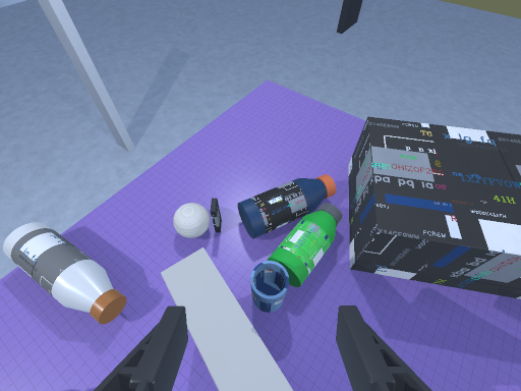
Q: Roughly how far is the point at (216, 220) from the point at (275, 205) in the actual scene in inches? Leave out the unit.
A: 3
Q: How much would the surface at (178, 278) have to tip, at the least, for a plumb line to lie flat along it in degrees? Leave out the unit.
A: 90
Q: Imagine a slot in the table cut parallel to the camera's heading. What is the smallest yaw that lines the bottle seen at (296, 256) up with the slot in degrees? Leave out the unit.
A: 39
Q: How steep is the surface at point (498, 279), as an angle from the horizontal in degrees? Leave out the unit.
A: 90
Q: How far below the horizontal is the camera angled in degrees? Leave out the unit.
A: 54
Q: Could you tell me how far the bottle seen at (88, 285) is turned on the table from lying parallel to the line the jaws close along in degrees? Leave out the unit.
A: 32
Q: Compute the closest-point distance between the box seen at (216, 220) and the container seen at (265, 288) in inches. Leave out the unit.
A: 3
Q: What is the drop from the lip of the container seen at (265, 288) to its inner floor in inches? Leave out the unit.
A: 2
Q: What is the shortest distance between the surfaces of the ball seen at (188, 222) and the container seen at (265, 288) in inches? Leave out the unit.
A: 3
